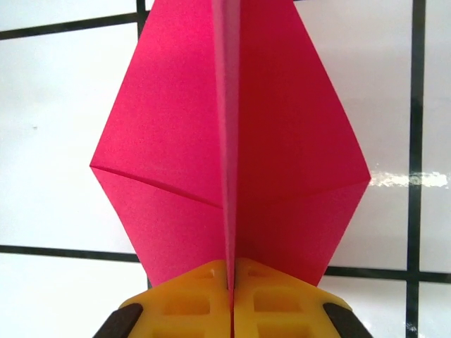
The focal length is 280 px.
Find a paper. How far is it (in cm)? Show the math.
Location: (227, 158)
Endpoints: (110, 200), (336, 95)
Apparent size = √((336 − 110)² + (200 − 95)²) = 249 px
Actual size ≈ 8.4 cm
Distance = focal length × actual size ÷ apparent size = 280 × 8.4 ÷ 249 = 9.4 cm
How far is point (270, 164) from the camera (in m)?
0.090
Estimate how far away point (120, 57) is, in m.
0.114
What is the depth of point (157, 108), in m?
0.093
